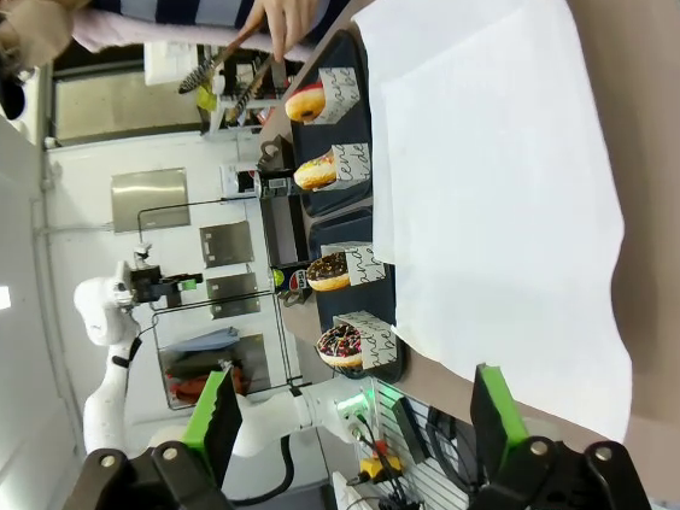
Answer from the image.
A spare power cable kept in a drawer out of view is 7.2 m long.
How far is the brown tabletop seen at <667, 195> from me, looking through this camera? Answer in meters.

0.237 metres

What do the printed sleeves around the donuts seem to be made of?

Paper

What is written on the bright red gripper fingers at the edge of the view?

The gripper fingers are green and black rather than bright red, and no writing can be made out on them.

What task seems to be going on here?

Donuts in paper sleeves are being set out or handled on dark trays, with a person holding tongs nearby.

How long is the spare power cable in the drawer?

7.2 m

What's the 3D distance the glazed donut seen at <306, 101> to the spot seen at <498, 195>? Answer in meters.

0.351 metres

